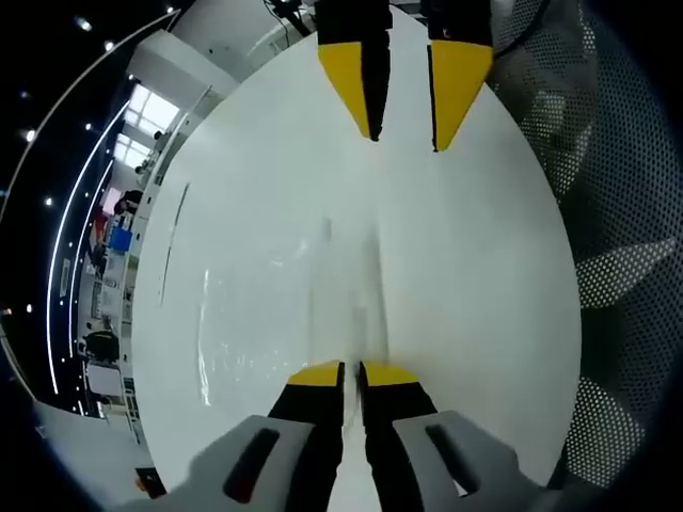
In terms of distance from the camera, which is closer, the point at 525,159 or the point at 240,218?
the point at 525,159

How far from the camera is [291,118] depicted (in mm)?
263

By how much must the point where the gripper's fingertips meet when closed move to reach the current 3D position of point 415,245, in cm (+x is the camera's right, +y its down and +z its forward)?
(4.6, -6.0, 1.5)

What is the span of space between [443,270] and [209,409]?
325 millimetres

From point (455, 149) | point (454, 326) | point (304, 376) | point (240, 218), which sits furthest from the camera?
point (240, 218)

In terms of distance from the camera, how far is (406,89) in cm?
17.9

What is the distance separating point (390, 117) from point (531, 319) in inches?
7.78

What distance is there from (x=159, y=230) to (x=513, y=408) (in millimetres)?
827

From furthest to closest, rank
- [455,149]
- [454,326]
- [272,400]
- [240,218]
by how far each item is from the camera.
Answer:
[240,218]
[272,400]
[455,149]
[454,326]

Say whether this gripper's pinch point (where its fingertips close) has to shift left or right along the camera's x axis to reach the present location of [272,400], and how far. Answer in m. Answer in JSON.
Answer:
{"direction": "left", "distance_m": 0.064}

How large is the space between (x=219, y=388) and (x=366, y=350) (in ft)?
0.679

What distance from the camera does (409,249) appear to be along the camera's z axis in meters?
0.141

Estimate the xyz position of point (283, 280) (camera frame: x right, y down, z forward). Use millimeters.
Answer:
(-56, 17, 190)

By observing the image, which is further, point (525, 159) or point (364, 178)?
point (364, 178)

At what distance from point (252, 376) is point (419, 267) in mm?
181

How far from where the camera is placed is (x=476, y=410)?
0.092m

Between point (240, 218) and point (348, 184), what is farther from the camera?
point (240, 218)

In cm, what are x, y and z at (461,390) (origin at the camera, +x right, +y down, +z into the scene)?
(6.5, 7.4, 10.0)

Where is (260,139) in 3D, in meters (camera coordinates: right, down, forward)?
(-0.132, -0.184, 0.289)

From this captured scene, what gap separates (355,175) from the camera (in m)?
0.179

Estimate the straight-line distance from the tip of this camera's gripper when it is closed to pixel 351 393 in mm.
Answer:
40

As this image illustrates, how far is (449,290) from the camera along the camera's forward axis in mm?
121

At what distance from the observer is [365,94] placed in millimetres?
76

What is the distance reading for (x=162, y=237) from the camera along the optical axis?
466 mm

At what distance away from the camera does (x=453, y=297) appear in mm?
119

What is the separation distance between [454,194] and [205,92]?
348.0 cm

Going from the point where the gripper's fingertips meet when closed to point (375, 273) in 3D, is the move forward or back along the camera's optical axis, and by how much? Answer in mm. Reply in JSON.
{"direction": "forward", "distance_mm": 25}
